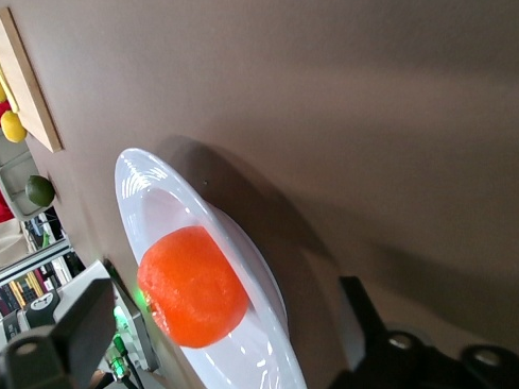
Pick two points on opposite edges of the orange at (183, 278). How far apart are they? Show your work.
Physical size ≈ 7.0 cm
Edges: (158, 240), (223, 337)
Apparent size = √((223 - 158)² + (337 - 240)²) = 117 px
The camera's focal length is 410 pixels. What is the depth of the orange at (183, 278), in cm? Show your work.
Depth = focal length × physical size / apparent size = 410 × 7.0 / 117 = 24.5 cm
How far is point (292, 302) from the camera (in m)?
0.23
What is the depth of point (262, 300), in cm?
17.6
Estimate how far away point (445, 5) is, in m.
0.11
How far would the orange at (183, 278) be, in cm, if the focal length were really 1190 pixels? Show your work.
Depth = focal length × physical size / apparent size = 1190 × 7.0 / 117 = 71.2 cm
